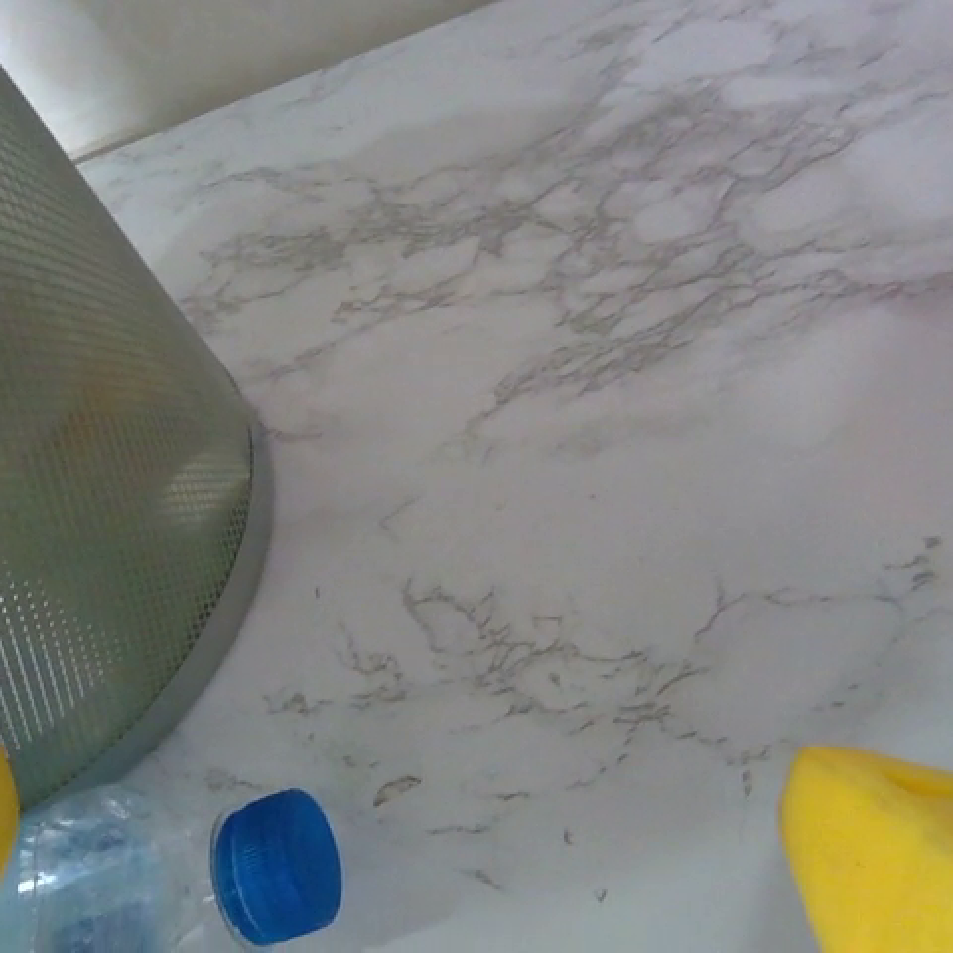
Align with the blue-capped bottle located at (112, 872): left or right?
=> That's left.
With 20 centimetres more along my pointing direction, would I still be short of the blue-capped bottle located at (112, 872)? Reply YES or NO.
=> NO
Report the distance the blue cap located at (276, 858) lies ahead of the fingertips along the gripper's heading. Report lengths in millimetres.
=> 55 millimetres.
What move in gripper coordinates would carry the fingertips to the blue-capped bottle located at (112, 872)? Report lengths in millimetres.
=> Go 80 millimetres to the left, 118 millimetres down and 82 millimetres forward.
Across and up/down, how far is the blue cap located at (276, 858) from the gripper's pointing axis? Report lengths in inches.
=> The alignment correction needed for the blue cap located at (276, 858) in the gripper's own frame is 1.1 inches to the left and 3.1 inches down.
